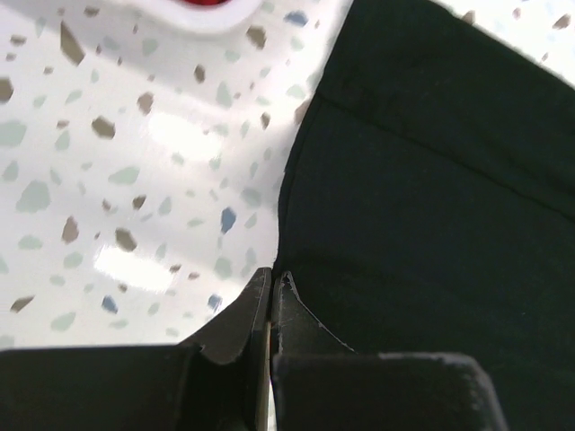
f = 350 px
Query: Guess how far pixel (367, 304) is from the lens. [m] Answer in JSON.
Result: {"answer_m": 0.306}
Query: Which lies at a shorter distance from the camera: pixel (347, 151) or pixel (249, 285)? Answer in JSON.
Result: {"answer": "pixel (249, 285)"}
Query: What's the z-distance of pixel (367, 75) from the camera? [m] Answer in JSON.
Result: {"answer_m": 0.309}
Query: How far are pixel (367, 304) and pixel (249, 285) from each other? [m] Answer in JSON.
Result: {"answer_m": 0.207}
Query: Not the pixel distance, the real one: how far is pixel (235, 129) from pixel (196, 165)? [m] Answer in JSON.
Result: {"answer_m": 0.045}
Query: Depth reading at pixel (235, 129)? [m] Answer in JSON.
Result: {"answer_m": 0.299}
